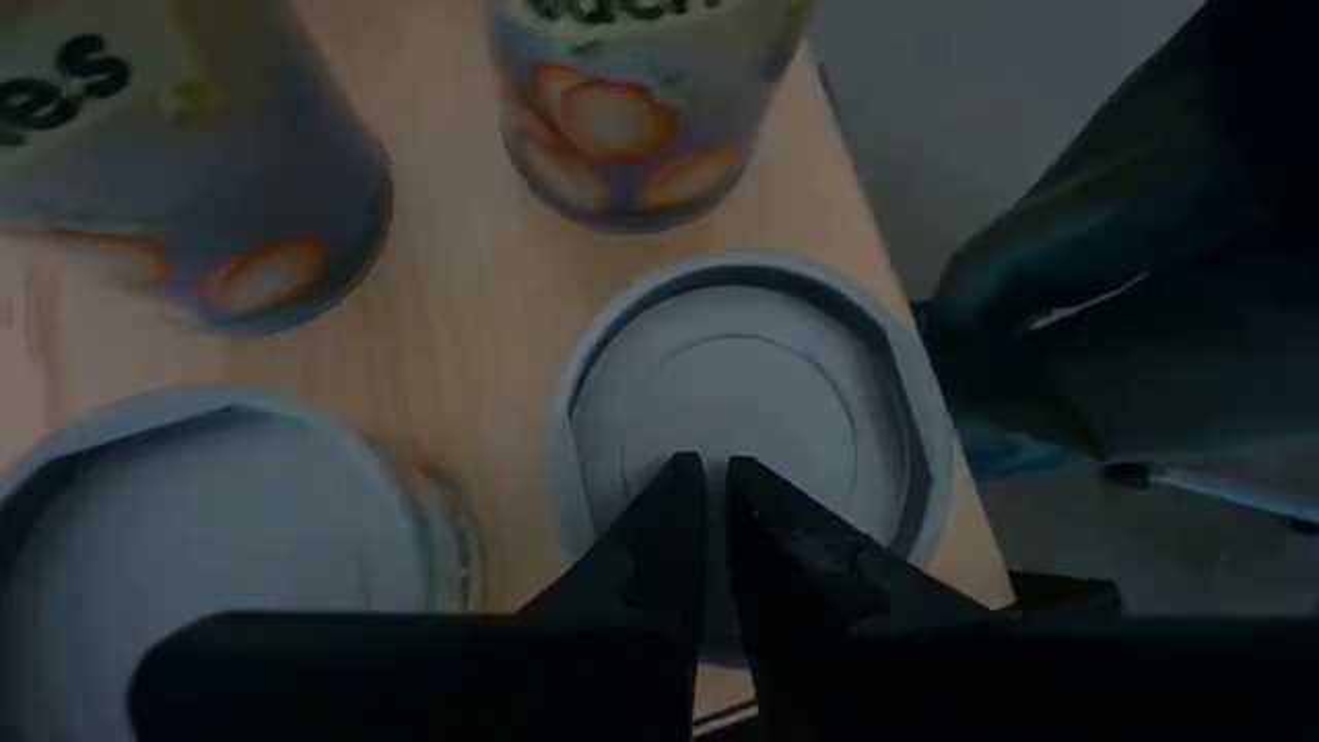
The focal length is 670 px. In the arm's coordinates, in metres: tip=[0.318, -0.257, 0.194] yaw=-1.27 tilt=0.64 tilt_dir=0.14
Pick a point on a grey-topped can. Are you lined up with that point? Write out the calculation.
Grey-topped can: at (753, 402)
Going straight down, the gripper lands at: (683, 518)
Gap right in the picture ≈ 0.008 m
Gap up in the picture ≈ 0.019 m
Picture right, in the arm's axes = (cos(yaw), sin(yaw)) = (cos(-1.27), sin(-1.27)) = (0.296, -0.955)
Picture up, in the arm's axes = (-sin(yaw), cos(yaw)) = (0.955, 0.296)
Move = gap right · picture right + gap up · picture up = 0.008 · (0.296, -0.955) + 0.019 · (0.955, 0.296) = (0.021, -0.002) m
Target = tip + move = (0.318, -0.257) + (0.021, -0.002) = (0.339, -0.259) m
Distance to move = √(0.021² + (-0.002)²) = 0.021 m
Lined up (within 0.02 m)? 0.021 ≥ 0.02, so no
